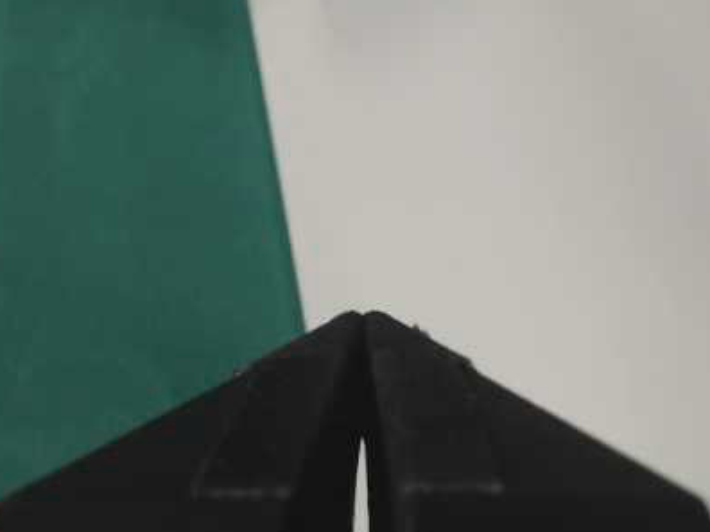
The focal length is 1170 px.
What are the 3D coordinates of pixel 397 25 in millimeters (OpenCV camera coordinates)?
(17, -95, 468)

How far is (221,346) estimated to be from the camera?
1.227 ft

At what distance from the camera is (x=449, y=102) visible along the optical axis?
0.431 meters

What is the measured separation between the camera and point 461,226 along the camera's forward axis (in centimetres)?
39.0

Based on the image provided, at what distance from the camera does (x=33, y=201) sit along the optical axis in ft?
1.431

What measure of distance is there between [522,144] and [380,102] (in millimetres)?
59

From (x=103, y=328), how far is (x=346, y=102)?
0.416 feet

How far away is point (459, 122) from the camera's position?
0.424 meters

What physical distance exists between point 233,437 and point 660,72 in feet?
1.171

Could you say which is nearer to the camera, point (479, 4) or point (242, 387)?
point (242, 387)

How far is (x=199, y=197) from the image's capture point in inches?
16.62

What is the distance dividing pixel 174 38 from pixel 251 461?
0.416 m

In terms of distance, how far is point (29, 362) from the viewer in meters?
0.384

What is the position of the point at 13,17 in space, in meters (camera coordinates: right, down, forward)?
(-0.150, -0.109, 0.519)

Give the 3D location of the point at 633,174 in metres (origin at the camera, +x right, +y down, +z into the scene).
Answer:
(0.094, -0.031, 0.392)

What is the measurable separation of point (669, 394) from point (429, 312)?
0.079 meters

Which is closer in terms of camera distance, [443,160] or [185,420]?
[185,420]

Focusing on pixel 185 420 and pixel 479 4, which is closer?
pixel 185 420

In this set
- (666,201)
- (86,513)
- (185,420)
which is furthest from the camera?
(666,201)

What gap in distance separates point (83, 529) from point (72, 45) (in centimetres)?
44.3

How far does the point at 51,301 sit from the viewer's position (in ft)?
1.313

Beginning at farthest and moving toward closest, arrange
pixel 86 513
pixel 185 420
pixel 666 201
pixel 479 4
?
pixel 479 4, pixel 666 201, pixel 185 420, pixel 86 513

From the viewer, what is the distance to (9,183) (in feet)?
1.460
